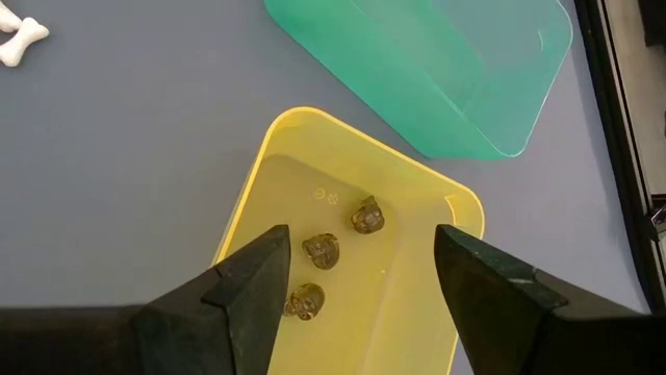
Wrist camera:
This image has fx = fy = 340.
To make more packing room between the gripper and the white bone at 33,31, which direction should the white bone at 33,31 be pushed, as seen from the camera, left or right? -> left
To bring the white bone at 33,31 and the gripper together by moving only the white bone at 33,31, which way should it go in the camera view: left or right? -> right
